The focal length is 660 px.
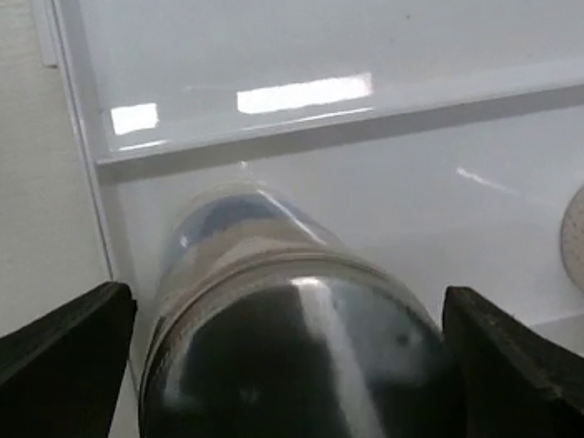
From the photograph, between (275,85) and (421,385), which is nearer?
(421,385)

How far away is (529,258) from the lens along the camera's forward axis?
0.270 meters

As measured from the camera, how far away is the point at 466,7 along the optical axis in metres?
0.252

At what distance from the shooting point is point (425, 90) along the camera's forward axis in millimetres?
255

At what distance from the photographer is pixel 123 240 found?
248mm

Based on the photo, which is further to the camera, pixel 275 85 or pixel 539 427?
pixel 275 85

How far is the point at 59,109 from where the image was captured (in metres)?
0.246

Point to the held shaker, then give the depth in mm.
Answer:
(300, 437), 105 mm

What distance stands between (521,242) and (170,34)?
0.532 feet

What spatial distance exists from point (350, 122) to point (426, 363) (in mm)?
157

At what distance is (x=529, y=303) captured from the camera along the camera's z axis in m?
0.273

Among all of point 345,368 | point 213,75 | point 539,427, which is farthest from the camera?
point 213,75

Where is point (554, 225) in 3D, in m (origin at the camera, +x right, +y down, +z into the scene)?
(0.110, 0.003, 0.270)

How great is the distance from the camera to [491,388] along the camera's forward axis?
0.105m

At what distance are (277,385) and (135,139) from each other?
16.0 centimetres

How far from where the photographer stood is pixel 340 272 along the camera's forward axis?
0.105 metres

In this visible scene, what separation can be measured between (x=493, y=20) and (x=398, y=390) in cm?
19.1

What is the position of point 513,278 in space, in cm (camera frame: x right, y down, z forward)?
(9.3, 2.5, 27.1)
